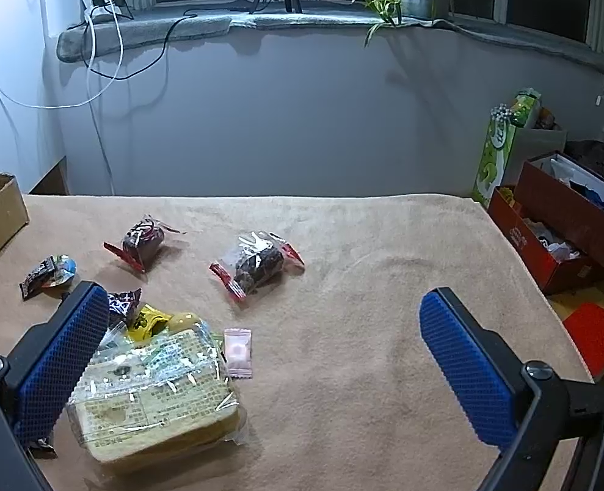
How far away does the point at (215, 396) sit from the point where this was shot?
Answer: 221 millimetres, roughly.
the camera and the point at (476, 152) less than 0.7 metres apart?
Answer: No.
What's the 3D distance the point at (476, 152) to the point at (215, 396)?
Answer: My estimate is 926 millimetres.
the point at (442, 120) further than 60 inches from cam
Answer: No.
